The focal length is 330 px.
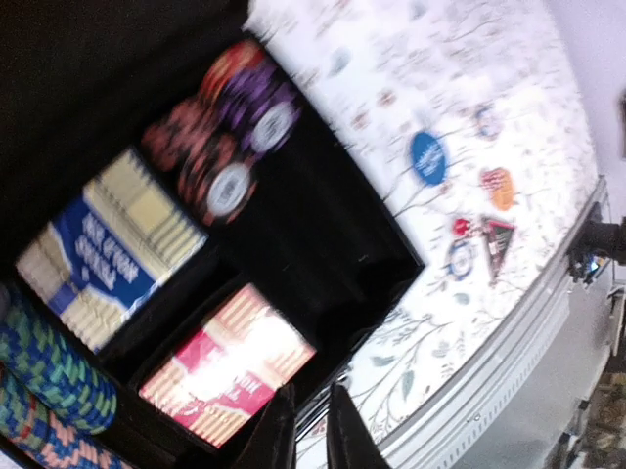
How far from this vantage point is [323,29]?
0.229 meters

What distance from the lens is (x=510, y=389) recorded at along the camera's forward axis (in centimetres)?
36.2

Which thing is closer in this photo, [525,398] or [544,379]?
[525,398]

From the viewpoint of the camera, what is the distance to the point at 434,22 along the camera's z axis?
11.20 inches

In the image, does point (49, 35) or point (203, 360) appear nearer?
point (49, 35)

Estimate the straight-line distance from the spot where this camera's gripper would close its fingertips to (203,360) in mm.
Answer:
102

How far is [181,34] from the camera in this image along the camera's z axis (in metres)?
0.149

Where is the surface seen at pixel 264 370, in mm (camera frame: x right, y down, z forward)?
(-27, 85, 189)

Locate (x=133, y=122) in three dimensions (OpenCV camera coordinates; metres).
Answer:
(-0.088, -0.054, 0.145)

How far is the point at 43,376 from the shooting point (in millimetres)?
124

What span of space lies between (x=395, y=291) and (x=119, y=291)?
173 millimetres

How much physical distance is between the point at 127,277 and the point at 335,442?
0.138 meters

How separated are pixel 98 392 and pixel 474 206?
0.344m

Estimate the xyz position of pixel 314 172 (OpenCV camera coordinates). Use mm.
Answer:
(3, -37, 213)

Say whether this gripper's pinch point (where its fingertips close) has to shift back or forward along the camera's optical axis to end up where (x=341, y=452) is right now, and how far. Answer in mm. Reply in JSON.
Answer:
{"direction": "back", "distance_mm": 34}

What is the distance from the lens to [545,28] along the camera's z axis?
16.50 inches

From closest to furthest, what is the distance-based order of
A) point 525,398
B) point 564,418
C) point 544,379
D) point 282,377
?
point 282,377 → point 525,398 → point 544,379 → point 564,418

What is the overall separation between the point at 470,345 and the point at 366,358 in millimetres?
141

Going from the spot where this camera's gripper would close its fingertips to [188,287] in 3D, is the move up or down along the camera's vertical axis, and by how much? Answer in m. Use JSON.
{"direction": "up", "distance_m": 0.019}

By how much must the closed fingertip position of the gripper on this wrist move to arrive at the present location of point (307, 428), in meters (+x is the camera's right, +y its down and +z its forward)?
(-0.002, 0.104, 0.137)

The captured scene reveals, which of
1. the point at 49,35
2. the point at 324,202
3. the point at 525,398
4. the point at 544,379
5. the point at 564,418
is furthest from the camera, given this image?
the point at 564,418

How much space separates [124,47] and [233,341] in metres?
0.167

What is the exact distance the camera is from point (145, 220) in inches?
6.28

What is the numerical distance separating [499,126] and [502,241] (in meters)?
0.132

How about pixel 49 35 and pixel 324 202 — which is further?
pixel 324 202

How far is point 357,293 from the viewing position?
222 mm

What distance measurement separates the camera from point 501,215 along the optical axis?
0.329m
